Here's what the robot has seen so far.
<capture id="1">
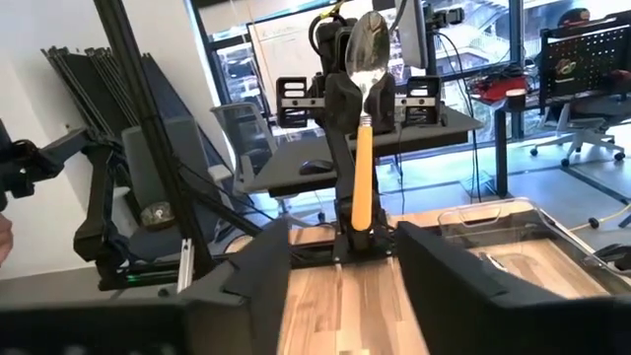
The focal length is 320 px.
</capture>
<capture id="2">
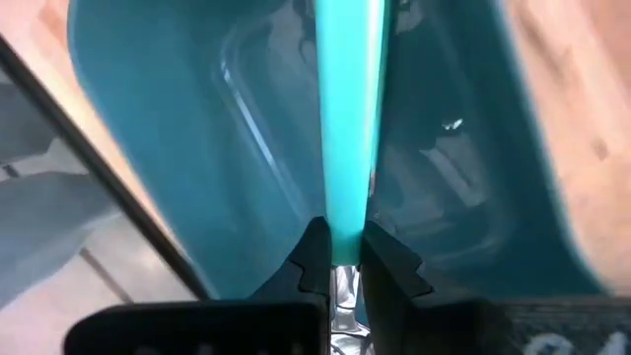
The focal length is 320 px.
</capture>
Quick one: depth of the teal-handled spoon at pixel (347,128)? 0.08 metres.
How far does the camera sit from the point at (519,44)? 0.14 metres.
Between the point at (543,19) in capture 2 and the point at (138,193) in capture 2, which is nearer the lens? The point at (543,19) in capture 2.
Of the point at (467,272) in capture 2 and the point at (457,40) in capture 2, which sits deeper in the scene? The point at (467,272) in capture 2.
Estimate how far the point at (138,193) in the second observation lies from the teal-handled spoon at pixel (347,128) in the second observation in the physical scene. 0.21 metres.
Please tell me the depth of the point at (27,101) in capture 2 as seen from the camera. 0.23 metres.
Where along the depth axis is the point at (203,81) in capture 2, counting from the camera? 0.19 metres.
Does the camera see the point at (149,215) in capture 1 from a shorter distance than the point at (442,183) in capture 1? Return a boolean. True
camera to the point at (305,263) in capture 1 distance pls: 0.69 metres.
